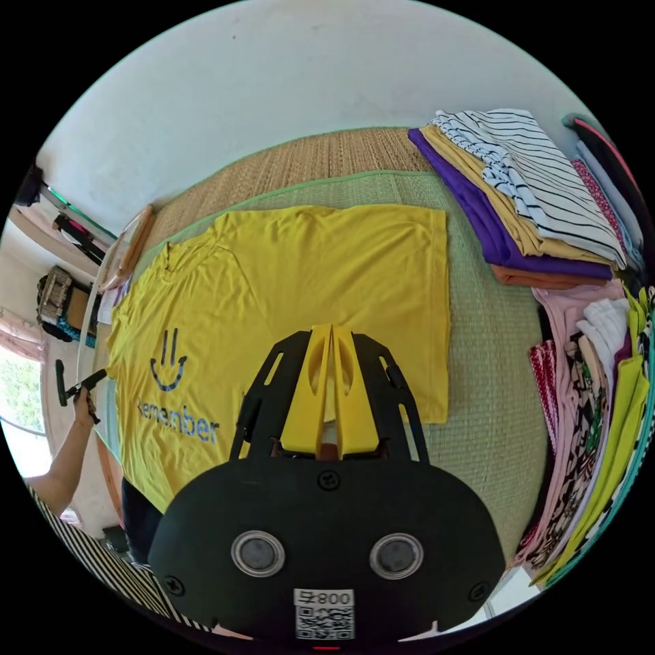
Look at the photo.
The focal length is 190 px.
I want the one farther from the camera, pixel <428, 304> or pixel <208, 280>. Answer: pixel <208, 280>
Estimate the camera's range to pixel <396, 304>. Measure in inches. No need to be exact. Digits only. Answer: 9
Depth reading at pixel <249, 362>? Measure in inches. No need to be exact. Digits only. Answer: 10
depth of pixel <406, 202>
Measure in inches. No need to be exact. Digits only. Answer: 10
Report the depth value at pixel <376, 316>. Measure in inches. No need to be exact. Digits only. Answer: 9
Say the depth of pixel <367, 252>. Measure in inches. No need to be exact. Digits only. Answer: 10
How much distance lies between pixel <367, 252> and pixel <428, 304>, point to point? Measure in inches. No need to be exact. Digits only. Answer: 4
